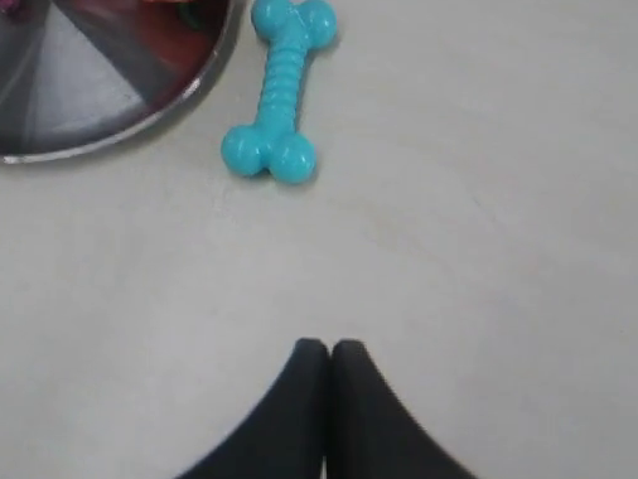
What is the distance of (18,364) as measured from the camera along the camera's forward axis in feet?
1.185

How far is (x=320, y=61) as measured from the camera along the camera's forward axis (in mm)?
438

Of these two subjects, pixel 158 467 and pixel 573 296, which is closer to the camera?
pixel 158 467

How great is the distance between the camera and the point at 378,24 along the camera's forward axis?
0.449 metres

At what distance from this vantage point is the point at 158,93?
41.6 centimetres

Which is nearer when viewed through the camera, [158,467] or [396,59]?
[158,467]

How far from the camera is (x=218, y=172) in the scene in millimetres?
407

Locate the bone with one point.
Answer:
(276, 86)

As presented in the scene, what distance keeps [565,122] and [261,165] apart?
21.1cm

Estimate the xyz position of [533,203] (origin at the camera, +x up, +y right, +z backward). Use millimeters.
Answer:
(24, 140, -407)

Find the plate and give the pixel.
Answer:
[53, 78]

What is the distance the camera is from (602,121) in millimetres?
429

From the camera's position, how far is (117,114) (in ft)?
1.357

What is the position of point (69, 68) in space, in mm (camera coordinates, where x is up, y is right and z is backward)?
(117, -171, -427)

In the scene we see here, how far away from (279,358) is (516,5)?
0.309 metres

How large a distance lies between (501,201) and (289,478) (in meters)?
0.362

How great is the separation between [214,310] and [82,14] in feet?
0.781

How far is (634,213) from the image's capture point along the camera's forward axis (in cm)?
40.8

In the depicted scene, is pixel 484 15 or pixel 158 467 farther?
pixel 484 15
